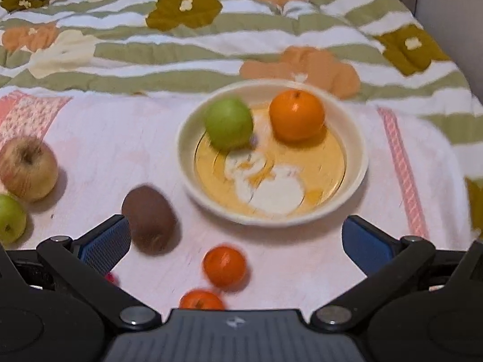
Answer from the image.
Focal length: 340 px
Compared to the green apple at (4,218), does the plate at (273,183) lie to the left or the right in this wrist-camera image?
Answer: right
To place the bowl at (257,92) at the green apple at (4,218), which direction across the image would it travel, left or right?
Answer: left
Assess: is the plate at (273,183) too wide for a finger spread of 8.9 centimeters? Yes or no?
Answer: yes
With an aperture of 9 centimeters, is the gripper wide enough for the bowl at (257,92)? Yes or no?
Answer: no
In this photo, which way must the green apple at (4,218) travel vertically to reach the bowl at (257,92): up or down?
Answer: up
